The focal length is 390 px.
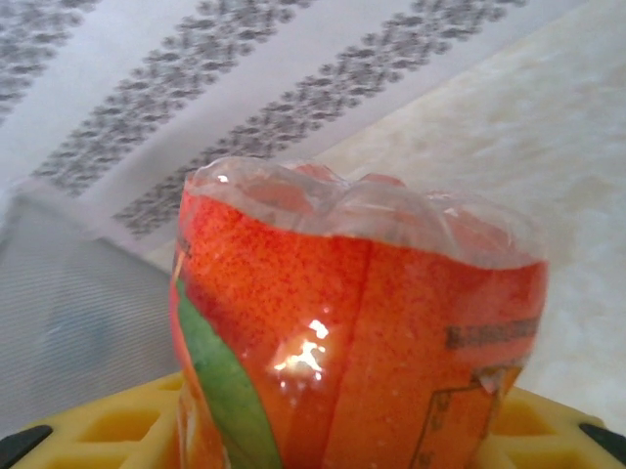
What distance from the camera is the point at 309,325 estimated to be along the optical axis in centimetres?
5.0

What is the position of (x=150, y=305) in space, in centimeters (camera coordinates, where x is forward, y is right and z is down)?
(33.5, -14.2, 5.8)

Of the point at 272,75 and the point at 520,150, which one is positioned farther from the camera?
the point at 272,75

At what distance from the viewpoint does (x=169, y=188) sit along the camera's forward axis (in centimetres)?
61.3

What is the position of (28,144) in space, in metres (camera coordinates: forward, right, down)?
(0.536, -0.401, -0.133)

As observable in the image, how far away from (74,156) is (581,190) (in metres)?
0.621

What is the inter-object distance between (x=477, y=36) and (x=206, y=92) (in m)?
0.320

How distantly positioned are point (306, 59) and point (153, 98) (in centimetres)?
20.0

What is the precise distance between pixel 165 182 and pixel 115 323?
0.347 metres

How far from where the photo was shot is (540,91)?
37.2 centimetres

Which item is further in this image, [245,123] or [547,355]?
[245,123]

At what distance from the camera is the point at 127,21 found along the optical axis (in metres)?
0.403

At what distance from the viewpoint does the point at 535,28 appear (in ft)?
1.346

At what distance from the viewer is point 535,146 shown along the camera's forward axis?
1.145 ft

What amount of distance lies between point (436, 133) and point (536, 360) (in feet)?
0.854

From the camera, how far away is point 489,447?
5.7cm

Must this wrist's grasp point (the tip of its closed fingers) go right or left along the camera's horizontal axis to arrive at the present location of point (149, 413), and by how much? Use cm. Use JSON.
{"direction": "left", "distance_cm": 3.1}

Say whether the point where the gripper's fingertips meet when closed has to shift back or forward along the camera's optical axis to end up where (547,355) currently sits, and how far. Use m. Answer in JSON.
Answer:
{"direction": "forward", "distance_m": 0.176}

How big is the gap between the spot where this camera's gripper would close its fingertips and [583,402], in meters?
0.242

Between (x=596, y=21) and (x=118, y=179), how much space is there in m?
0.631

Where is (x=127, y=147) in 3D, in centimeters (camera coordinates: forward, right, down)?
(54.4, -26.4, -13.0)

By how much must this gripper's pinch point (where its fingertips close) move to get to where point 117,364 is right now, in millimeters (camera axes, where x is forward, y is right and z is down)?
(202, -152, 63)

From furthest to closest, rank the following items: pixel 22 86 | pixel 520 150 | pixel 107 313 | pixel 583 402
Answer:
pixel 22 86 > pixel 520 150 > pixel 107 313 > pixel 583 402

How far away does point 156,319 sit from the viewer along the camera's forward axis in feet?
1.095

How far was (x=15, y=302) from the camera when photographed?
0.240 metres

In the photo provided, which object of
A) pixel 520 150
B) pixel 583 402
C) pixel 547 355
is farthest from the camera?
pixel 520 150

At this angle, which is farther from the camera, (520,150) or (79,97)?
(79,97)
